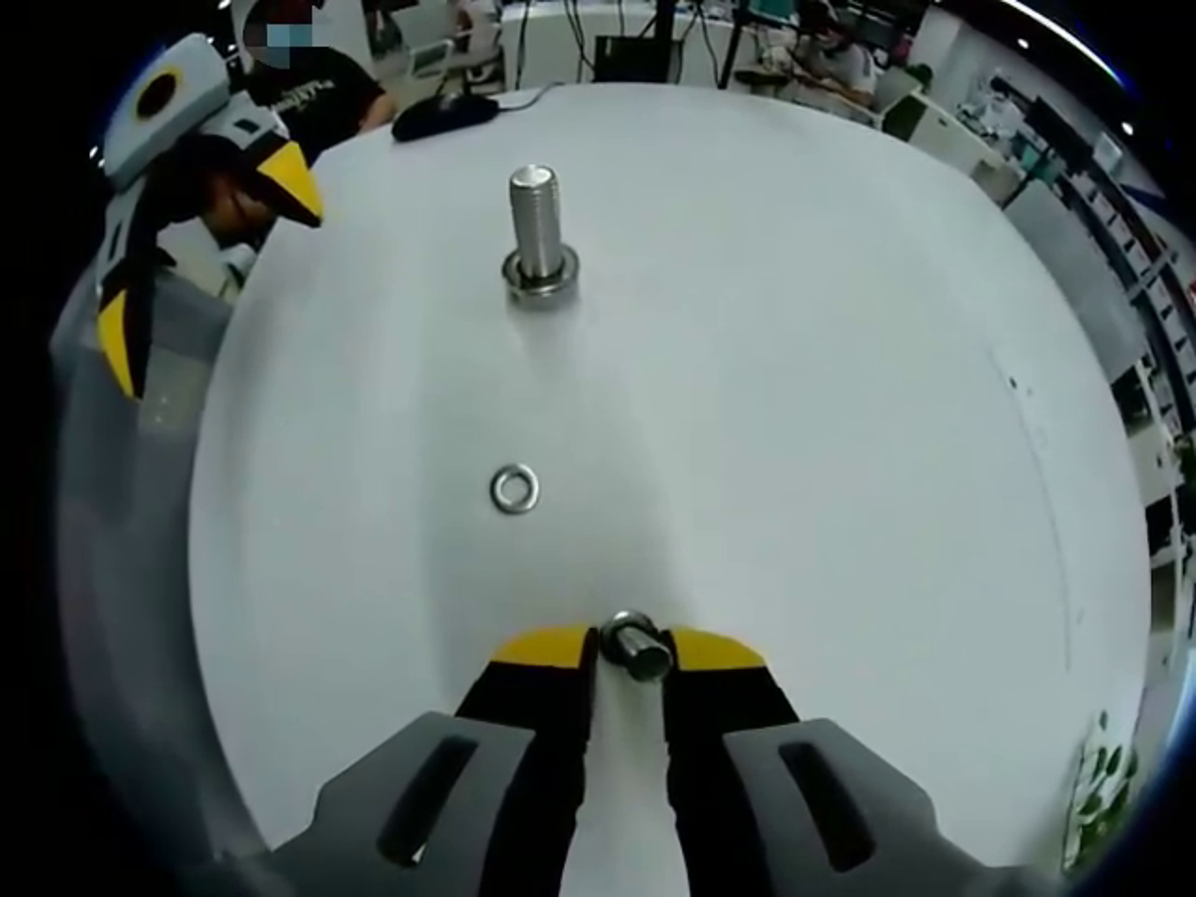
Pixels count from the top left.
- Any idea how wide the small washer is? Answer in millimeters. Roughly is fine. Write numbers in words.
- Nineteen millimetres
- Along the viewing direction, how far away is the small washer? Answer in millimeters. Roughly is fine. Write numbers in words.
- One hundred fifty millimetres
